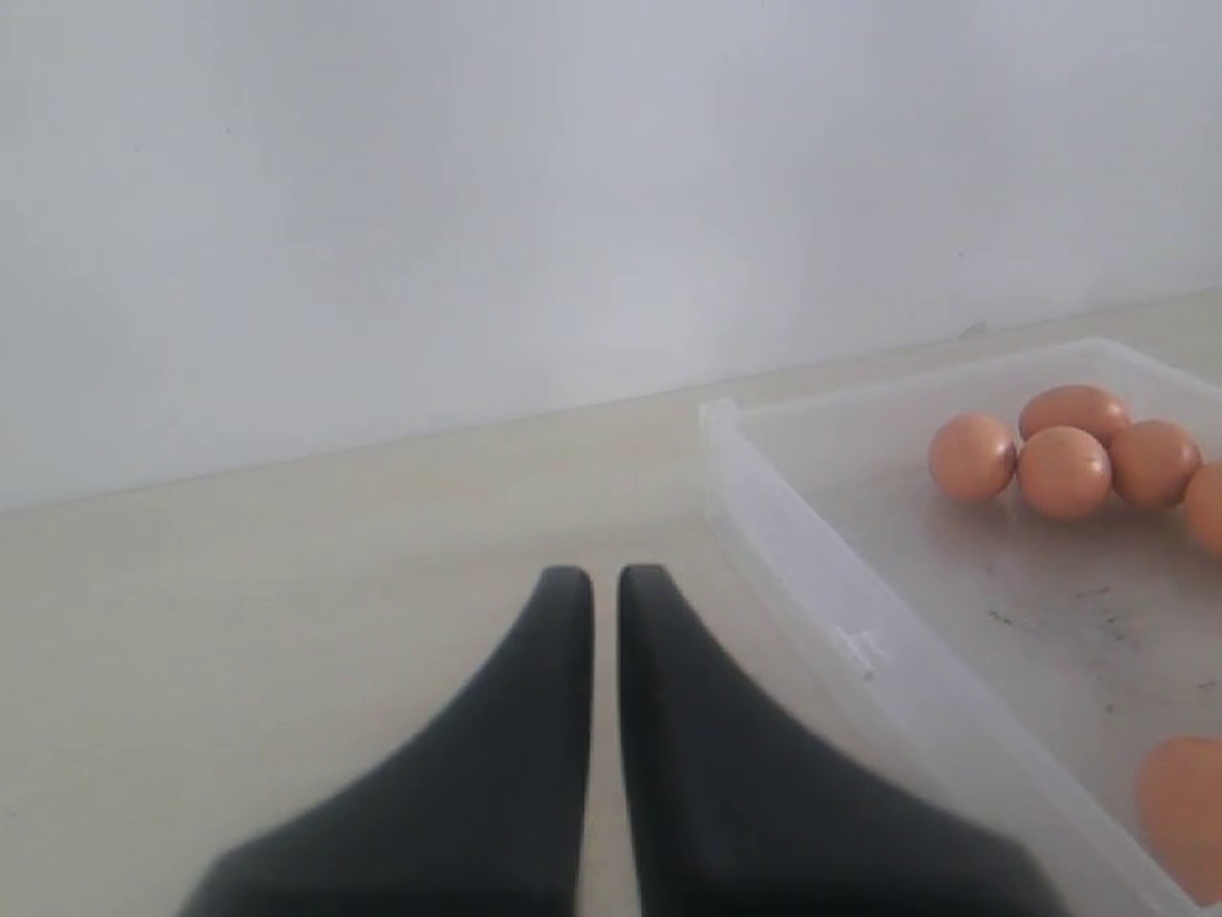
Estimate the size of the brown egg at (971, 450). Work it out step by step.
Actual span ≈ 4.4 cm
Edges: (971, 415), (971, 501)
Span in pixels = 501 − 415 = 86 px
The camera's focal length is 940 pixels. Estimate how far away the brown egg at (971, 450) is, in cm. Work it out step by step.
Depth = focal length × actual span / span in pixels = 940 × 4.4 / 86 = 48.1 cm
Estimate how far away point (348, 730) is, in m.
0.41
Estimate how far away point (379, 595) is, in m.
0.50
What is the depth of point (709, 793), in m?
0.07
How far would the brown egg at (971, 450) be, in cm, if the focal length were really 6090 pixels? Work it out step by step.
Depth = focal length × actual span / span in pixels = 6090 × 4.4 / 86 = 311.6 cm
